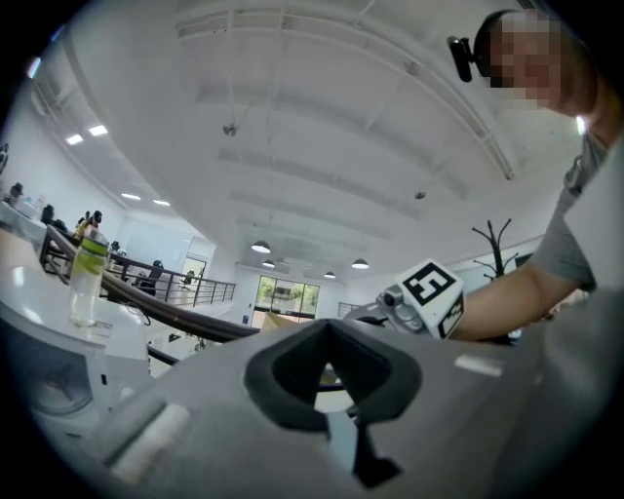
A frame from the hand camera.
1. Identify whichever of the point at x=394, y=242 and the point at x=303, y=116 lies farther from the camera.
The point at x=394, y=242
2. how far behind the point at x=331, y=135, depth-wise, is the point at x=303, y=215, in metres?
2.30 m
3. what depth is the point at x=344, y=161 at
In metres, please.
2.75 m
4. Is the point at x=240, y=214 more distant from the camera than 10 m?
No
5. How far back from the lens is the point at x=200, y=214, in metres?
3.11 m
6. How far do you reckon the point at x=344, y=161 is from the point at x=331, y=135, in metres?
0.63 m
